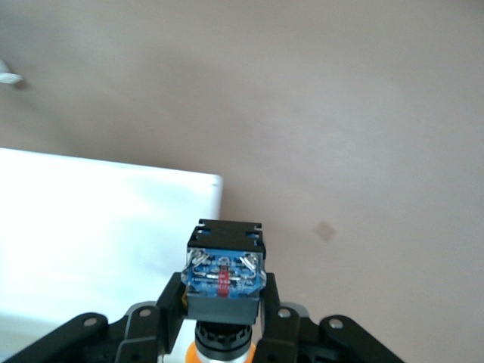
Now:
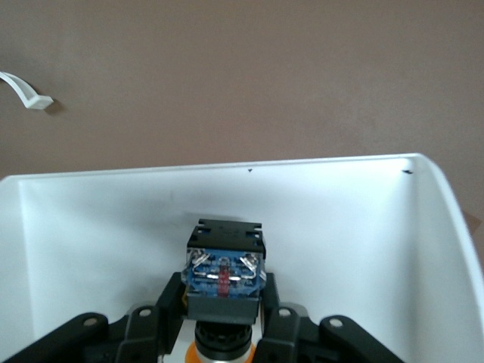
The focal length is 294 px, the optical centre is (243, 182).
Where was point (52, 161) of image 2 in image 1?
[13, 128]
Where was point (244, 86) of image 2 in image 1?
[177, 97]
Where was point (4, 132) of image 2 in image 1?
out of view
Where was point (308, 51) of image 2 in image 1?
[229, 79]
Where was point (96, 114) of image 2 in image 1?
[56, 96]
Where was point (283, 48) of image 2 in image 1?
[211, 72]
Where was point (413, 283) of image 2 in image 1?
hidden
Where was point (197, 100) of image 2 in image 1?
[138, 101]
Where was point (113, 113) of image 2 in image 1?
[70, 98]
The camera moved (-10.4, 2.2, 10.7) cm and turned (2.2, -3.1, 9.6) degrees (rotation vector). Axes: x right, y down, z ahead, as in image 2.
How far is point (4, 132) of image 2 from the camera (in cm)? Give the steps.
Same point in image 1: out of view, so can't triangulate
Estimated depth ≈ 42.1 cm
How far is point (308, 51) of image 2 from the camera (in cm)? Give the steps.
Same point in image 1: (229, 79)
Lens distortion: small
Without the rotation = (229, 79) rotated by (-2.2, 3.1, -9.6) degrees = (229, 94)
Parallax in x = 229 − 308 = -79 px
Pixels from centre = 229 − 243 = -14 px
Depth = (focal length × move right − pixels from centre × move ahead) / parallax = (294 × (-10.4) − (-14) × 10.7) / (-79) = (-3057.6 − (-149.8)) / (-79) = -2907.8 / (-79) = 36.8 cm
